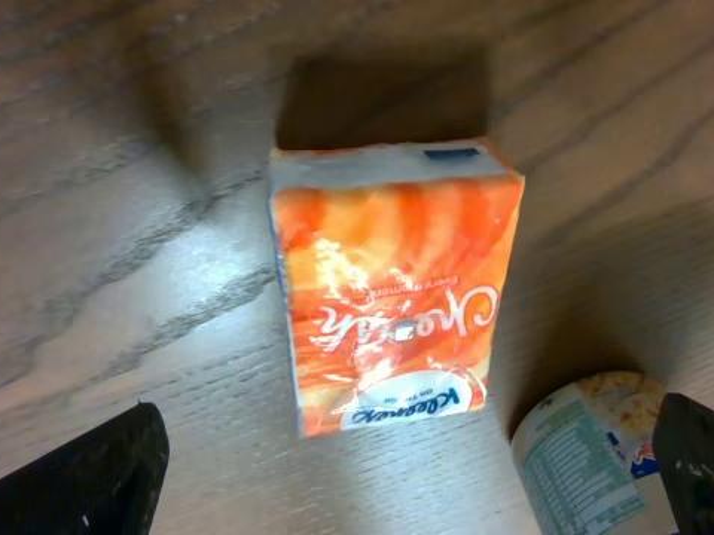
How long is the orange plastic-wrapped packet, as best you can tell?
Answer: 0.068 m
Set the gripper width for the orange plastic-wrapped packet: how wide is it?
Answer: 0.047 m
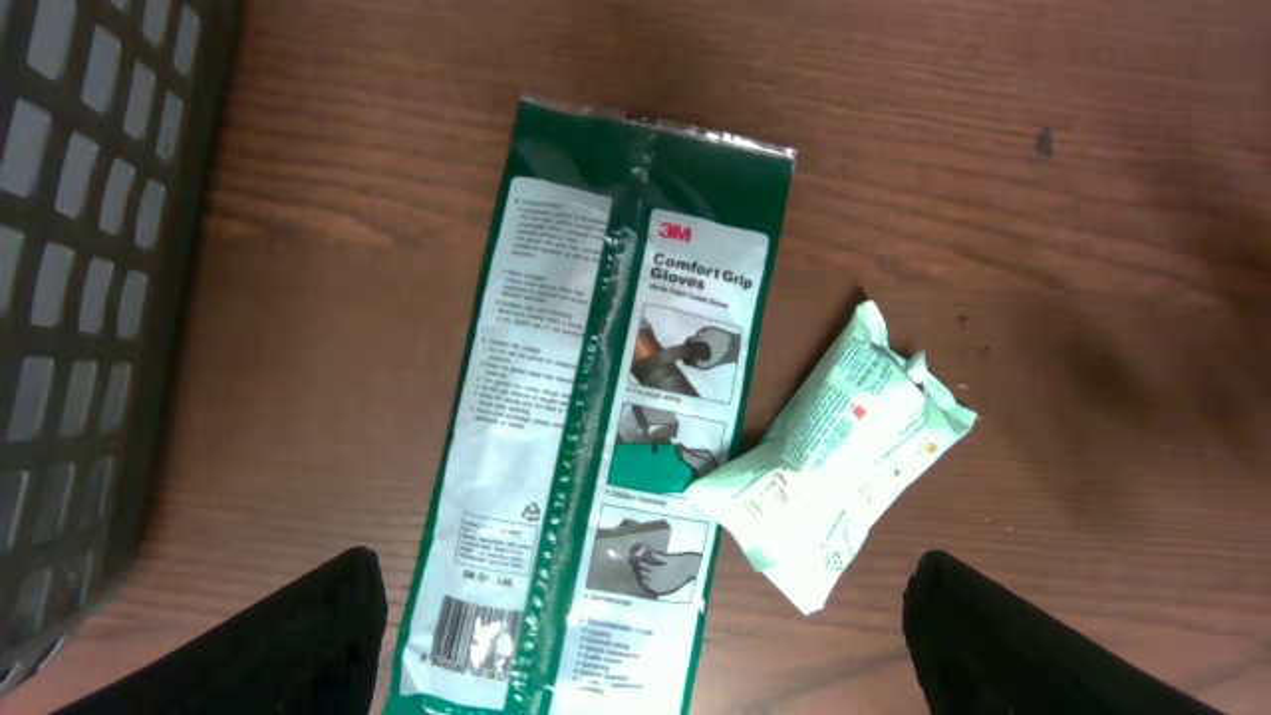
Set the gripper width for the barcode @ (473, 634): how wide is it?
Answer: 0.034 m
